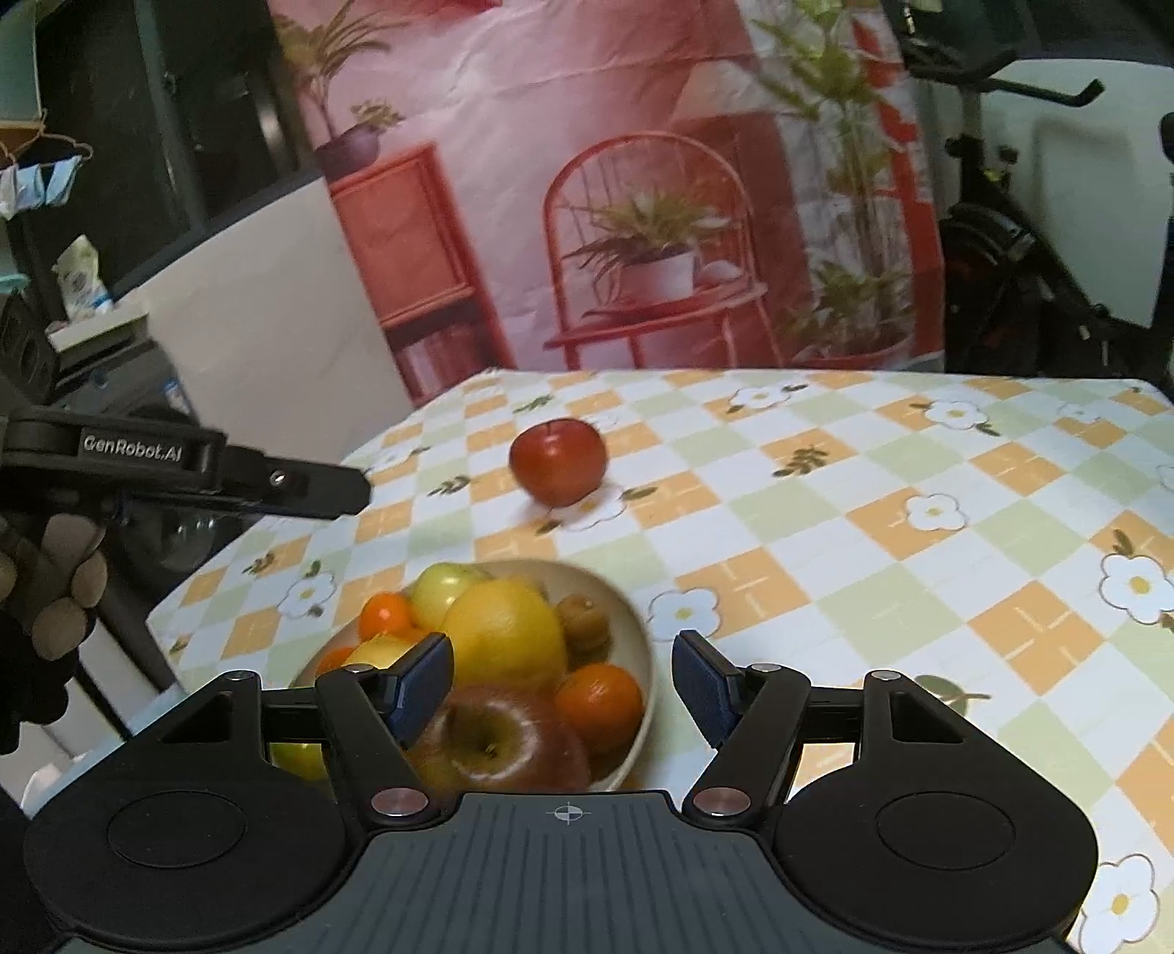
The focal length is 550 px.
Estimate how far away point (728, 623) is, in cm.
26.0
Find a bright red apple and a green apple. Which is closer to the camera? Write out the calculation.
Bright red apple: pixel (560, 461), depth ≈ 37.1 cm
Green apple: pixel (440, 586), depth ≈ 28.0 cm
Comparison: 28.0 < 37.1
Answer: green apple
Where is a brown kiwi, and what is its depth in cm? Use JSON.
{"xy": [584, 624], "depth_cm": 25.3}
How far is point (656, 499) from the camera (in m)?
0.378
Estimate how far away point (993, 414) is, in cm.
33.0
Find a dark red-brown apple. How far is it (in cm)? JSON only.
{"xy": [507, 741], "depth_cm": 16.9}
